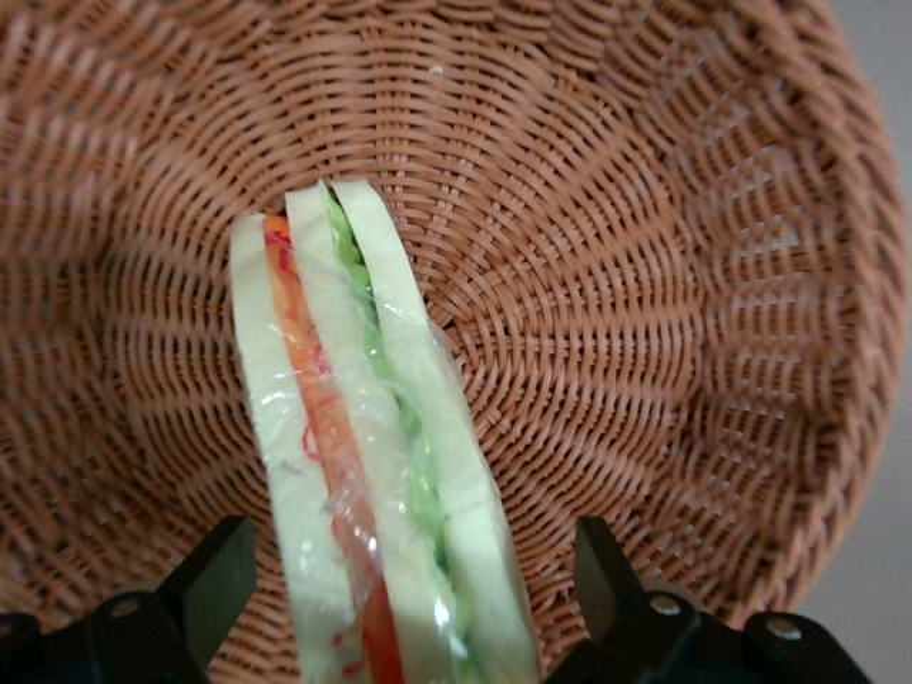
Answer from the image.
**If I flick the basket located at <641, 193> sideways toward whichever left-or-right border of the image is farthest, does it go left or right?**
Left

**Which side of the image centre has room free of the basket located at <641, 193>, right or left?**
Left

